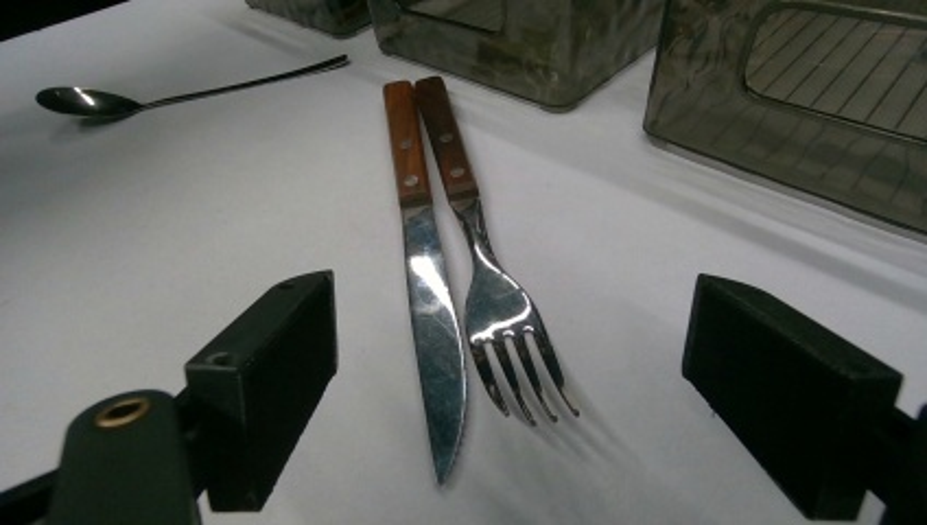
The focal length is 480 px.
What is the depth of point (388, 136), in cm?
23.7
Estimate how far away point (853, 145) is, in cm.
15.2
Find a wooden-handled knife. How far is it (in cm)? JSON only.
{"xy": [427, 318], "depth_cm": 15.6}
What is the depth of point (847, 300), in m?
0.140
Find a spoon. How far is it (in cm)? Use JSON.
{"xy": [90, 101], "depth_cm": 28.7}
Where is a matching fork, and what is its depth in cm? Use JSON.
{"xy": [497, 313], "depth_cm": 15.4}
